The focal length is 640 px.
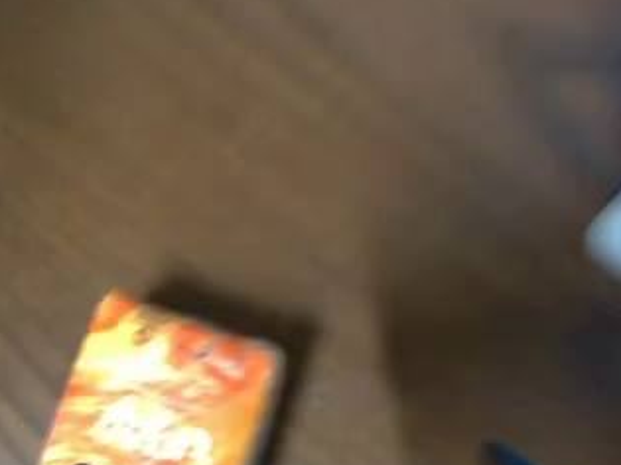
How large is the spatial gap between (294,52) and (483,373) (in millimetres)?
122

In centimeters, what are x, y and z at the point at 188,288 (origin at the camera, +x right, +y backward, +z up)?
(-3.9, -20.2, -1.8)

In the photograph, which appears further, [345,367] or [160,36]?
[160,36]

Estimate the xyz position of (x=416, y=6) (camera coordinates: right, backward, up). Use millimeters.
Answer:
(36, -225, 76)

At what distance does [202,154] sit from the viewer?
0.704ft

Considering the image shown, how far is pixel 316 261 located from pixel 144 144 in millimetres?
72

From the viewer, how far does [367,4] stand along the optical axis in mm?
227

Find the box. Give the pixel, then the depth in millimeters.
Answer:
(162, 444), 158 millimeters

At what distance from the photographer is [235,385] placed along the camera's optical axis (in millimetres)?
163

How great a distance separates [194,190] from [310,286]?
5.1 cm

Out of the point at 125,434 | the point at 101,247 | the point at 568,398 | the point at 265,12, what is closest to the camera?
the point at 125,434

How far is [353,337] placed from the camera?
0.637ft

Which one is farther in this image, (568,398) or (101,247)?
(101,247)

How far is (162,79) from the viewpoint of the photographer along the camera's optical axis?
22.4cm

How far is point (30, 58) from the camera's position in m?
0.230

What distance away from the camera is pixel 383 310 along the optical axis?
19.6 cm

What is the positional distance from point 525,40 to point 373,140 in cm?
6.1

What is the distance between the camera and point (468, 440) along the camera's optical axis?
0.603ft
